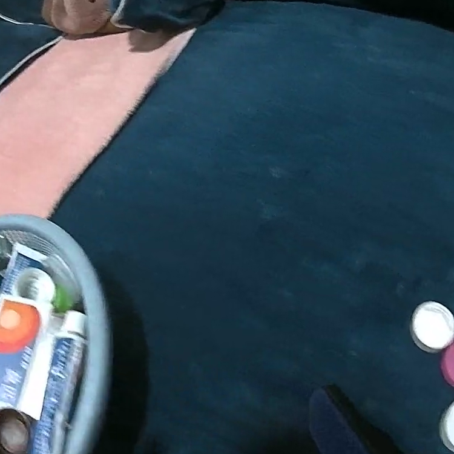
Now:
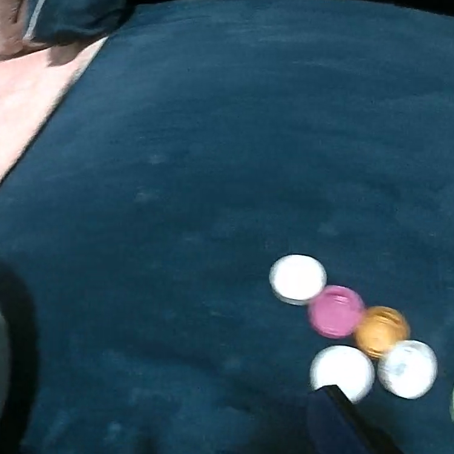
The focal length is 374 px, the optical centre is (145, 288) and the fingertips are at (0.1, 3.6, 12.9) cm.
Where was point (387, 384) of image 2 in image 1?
out of view
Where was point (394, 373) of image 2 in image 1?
out of view
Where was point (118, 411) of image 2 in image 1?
[245, 449]
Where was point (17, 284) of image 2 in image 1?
[118, 292]
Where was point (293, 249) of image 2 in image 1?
[425, 295]
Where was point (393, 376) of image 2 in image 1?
out of view
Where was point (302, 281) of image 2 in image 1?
[437, 329]
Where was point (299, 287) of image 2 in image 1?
[434, 336]
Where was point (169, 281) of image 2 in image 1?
[304, 313]
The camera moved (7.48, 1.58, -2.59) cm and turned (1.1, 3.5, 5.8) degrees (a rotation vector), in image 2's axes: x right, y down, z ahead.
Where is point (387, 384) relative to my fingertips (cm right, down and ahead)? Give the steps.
Same point in image 1: out of view, so can't triangulate
Estimated depth ≈ 16.2 cm
Right of the camera ≈ 12.8 cm
Down from the camera ≈ 5.0 cm
From the fingertips = (right, down, depth) − fingertips = (12.8, 5.0, 16.2) − (0.1, 3.6, 12.9) = (12.7, 1.4, 3.3) cm
Is that point where the fingertips would close? no
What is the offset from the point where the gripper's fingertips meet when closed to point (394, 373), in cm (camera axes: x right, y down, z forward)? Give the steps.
Same point in image 1: out of view, so can't triangulate
Estimated depth ≈ 16.1 cm
Right of the camera ≈ 13.1 cm
Down from the camera ≈ 4.4 cm
From the fingertips = (right, down, depth) − fingertips = (13.1, 4.4, 16.1) − (0.1, 3.6, 12.9) = (13.0, 0.8, 3.2) cm
Is that point where the fingertips would close? no
